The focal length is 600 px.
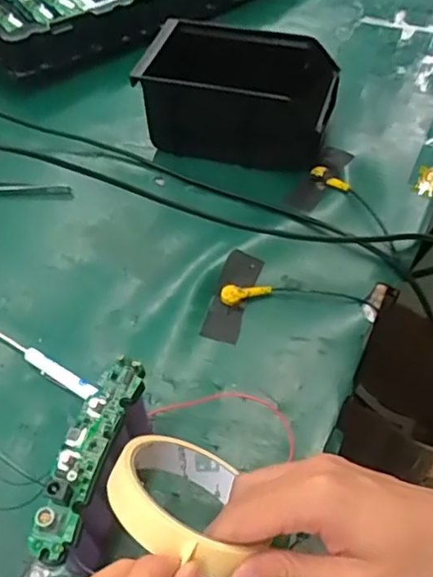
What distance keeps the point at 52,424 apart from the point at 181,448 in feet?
0.401

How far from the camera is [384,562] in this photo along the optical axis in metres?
0.259

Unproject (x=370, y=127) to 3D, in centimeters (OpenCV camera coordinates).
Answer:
(15.2, -15.8, 61.1)

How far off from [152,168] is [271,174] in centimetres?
11.2

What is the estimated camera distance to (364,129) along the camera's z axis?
0.609 meters

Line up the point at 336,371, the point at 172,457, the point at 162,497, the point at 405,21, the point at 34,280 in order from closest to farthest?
the point at 172,457
the point at 162,497
the point at 336,371
the point at 34,280
the point at 405,21

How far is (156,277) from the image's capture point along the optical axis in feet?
1.626

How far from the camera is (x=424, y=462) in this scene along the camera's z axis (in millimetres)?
853

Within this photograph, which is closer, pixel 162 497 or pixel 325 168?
pixel 162 497

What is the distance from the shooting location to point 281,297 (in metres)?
0.482

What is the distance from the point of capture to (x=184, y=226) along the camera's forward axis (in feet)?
1.710

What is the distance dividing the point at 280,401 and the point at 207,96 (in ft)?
0.886

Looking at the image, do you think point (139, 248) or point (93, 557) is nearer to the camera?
point (93, 557)

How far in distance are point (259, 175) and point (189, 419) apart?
24.9cm

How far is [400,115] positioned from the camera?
24.37 inches

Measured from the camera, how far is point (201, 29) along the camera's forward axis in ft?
1.922

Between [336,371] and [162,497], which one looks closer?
[162,497]

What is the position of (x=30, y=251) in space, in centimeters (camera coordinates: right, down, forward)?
(-16.1, -3.2, 52.1)

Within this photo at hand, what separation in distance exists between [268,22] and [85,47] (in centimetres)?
22.4

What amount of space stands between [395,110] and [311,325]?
286 millimetres

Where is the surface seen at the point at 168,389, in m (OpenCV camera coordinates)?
(-0.035, 0.075, 0.434)

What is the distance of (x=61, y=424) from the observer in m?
0.418

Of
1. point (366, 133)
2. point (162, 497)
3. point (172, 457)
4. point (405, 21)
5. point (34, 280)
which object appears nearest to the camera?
point (172, 457)
